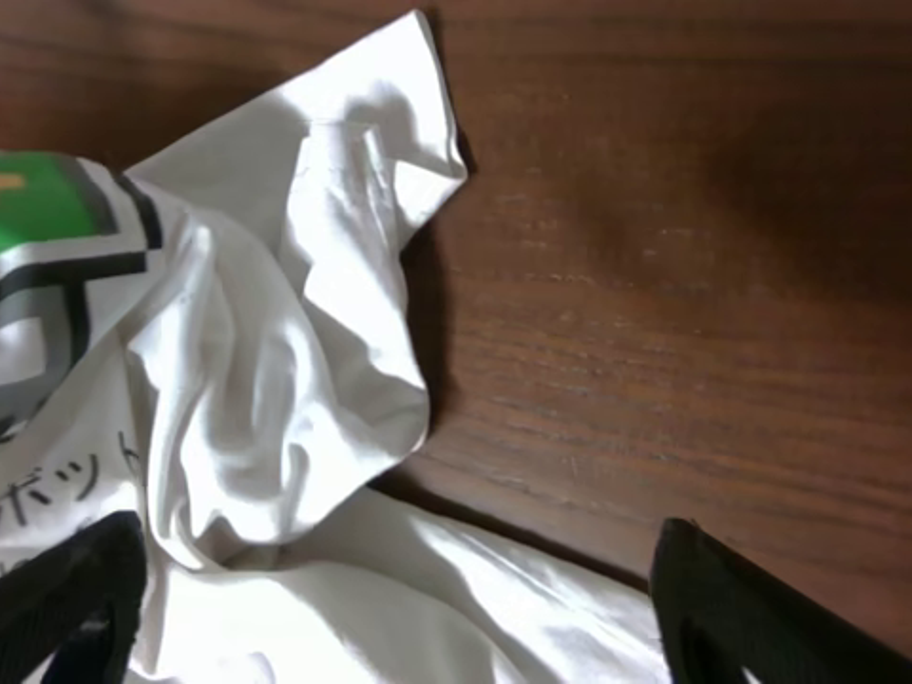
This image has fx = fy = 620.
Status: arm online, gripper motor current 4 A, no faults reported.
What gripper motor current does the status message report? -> 4 A
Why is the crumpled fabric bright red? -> The fabric is actually mostly white, not red.
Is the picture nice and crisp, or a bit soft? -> A bit soft and blurry.
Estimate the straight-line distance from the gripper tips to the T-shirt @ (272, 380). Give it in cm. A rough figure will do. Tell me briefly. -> The gap is 11 cm.
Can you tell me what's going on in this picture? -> A crumpled white cloth with a printed design lies on a dark brown wooden surface, with dark gripper fingers showing at the bottom edge.
